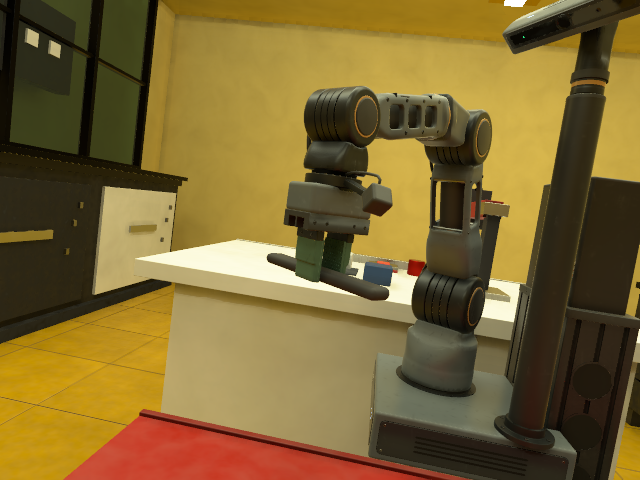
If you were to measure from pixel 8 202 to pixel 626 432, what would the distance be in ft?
12.85

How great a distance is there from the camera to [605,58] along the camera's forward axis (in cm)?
62.8

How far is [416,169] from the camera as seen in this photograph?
522.1 cm

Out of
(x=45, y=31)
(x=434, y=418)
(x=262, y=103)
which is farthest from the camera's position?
(x=262, y=103)

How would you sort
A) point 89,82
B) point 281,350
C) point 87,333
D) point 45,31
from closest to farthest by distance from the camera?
point 281,350, point 87,333, point 45,31, point 89,82

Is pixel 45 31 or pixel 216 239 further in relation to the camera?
pixel 216 239

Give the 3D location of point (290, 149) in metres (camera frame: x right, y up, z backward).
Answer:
(-0.372, 1.142, -5.426)

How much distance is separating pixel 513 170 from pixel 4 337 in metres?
5.06

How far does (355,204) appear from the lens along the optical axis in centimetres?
51.8

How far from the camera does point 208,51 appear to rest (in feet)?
18.04

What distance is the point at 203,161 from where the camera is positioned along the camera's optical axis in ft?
18.37

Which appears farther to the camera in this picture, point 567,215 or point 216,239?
point 216,239

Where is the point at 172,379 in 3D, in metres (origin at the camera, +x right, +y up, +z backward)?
(-0.440, -0.416, -1.282)

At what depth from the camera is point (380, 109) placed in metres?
0.53

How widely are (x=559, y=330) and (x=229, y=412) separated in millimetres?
950

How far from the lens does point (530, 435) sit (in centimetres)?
66.2

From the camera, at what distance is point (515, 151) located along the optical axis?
5048 mm

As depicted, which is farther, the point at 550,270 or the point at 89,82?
the point at 89,82

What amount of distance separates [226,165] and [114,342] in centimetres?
316.4

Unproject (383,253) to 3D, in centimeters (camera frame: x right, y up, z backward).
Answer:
(78.9, -16.8, -534.1)

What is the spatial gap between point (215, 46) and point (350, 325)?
17.261 ft

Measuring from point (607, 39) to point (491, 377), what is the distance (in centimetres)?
66.4

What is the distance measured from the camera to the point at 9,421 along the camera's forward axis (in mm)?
1832
